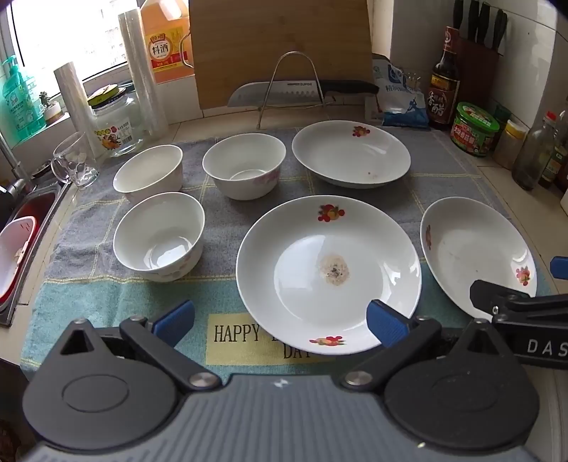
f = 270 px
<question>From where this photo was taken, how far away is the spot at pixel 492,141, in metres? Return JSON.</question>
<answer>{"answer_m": 0.390}</answer>
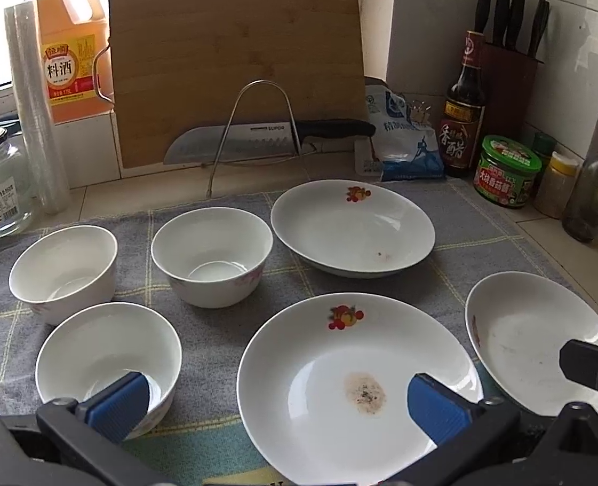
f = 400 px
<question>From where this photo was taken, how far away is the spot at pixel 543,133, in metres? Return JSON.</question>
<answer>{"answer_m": 0.556}</answer>
